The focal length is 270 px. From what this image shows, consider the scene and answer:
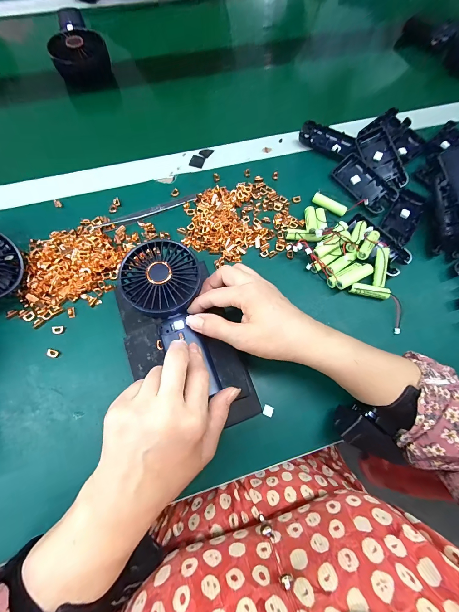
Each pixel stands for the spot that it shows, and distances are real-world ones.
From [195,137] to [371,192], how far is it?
0.881 meters

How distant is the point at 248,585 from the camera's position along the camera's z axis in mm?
195

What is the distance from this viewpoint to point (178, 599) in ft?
0.620

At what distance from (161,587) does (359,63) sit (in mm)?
1951

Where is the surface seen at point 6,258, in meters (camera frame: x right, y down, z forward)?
(-0.275, -0.059, 0.338)

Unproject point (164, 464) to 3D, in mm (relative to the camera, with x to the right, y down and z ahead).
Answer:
(-47, 115, 198)

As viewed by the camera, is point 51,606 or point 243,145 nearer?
point 51,606

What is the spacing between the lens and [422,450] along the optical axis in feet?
0.866

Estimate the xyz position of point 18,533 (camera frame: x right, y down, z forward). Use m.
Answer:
(-0.200, 0.217, 0.261)

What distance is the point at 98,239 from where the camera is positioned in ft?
1.170

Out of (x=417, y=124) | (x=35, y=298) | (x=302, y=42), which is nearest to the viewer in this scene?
(x=35, y=298)

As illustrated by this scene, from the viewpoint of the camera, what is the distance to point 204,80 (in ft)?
3.062

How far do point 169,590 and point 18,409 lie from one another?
22.2cm

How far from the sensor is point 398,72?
1.221 m

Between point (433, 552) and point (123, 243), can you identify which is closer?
point (433, 552)

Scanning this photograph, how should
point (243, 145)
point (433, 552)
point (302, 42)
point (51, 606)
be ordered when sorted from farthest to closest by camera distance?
point (302, 42), point (243, 145), point (433, 552), point (51, 606)

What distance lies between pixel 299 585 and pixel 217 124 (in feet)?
4.053

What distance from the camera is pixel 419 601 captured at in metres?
0.168

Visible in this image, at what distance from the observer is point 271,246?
376 mm

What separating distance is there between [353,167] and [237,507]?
0.484 metres

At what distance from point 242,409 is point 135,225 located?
27.3cm

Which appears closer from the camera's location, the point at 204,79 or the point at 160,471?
the point at 160,471

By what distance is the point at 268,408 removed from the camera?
0.309 metres
